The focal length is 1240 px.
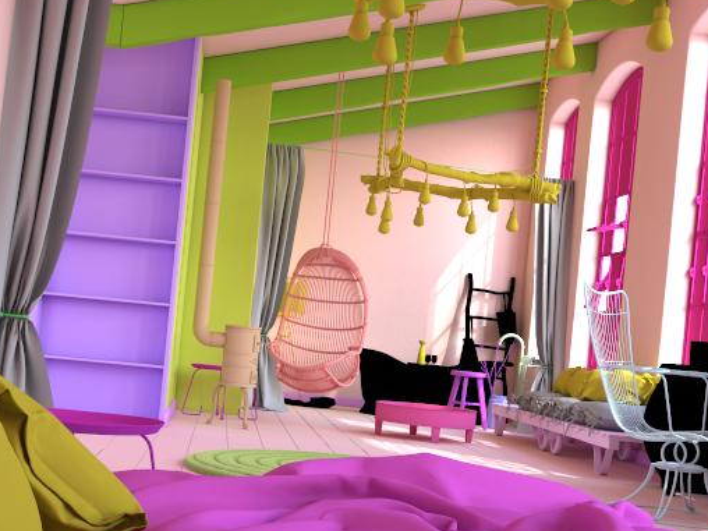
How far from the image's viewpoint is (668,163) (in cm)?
1055

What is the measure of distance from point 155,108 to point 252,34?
1092mm

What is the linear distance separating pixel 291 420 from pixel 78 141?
701cm

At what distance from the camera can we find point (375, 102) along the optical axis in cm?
1280

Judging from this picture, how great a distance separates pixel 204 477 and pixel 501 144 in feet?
41.0

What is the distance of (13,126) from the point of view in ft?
15.3

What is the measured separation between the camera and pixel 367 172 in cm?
1497

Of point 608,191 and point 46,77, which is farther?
point 608,191

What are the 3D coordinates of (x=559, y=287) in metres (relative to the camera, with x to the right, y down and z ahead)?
(2.16, 0.24, 13.14)

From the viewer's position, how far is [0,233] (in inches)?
180

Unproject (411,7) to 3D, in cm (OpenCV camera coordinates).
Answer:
(46, -205, 1002)

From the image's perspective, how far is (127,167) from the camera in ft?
31.2

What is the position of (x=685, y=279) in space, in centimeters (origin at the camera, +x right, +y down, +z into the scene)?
(272, 12, 1030)

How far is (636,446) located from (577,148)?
4.08m

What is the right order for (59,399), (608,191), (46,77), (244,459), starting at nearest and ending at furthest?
(46,77)
(244,459)
(59,399)
(608,191)

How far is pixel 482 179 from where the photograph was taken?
33.8 feet

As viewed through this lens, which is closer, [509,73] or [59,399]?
[59,399]

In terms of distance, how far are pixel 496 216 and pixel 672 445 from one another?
745 cm

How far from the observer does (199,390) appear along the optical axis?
37.4 ft

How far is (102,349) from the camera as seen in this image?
9.40m

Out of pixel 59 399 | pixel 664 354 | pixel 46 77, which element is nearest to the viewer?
pixel 46 77

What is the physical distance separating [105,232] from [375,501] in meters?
7.06

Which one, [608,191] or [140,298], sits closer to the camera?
[140,298]
